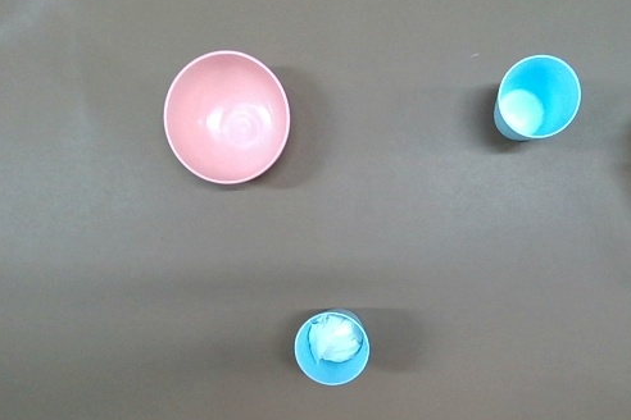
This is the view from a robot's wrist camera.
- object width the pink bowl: 131 mm
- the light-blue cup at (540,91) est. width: 88 mm
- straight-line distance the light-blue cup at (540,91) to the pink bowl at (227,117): 342 mm
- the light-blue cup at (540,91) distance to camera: 523 mm
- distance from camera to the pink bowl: 554 mm
